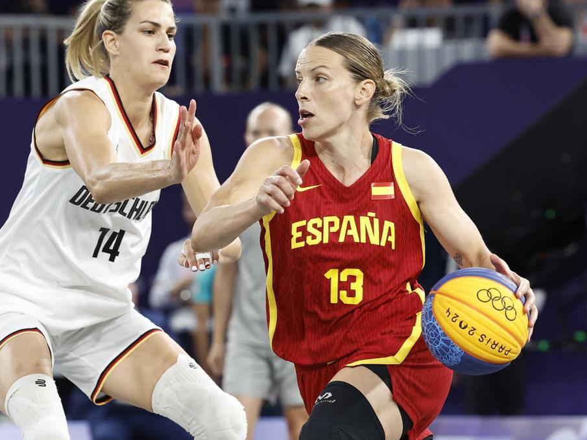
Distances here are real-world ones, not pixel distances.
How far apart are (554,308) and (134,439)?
598 centimetres

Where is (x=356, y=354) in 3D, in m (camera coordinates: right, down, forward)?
(0.22, 0.47, 7.65)

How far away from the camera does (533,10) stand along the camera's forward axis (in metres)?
16.7

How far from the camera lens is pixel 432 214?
25.5 ft

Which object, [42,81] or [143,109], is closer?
[143,109]

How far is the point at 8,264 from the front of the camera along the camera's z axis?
8.14m

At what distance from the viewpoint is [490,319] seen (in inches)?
283

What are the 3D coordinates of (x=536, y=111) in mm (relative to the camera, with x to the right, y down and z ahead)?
(1865, -836, 16870)

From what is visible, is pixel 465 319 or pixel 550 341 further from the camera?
pixel 550 341

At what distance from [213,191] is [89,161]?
956 millimetres

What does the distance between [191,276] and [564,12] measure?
3588 mm

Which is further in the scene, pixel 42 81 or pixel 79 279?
pixel 42 81

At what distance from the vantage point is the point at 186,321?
1643 centimetres

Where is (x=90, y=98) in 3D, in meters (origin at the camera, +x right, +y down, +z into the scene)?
(-0.74, -0.44, 7.97)

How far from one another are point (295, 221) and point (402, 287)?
0.47 m

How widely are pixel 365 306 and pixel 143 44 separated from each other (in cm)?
137

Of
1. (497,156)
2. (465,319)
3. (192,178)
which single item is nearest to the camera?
(465,319)

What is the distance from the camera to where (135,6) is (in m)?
8.26

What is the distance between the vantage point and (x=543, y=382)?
709 inches

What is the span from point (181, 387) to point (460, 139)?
9312mm

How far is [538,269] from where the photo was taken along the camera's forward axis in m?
16.9

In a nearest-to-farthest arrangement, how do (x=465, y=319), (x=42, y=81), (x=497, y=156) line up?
(x=465, y=319) < (x=497, y=156) < (x=42, y=81)

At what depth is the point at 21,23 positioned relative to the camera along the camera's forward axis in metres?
18.7
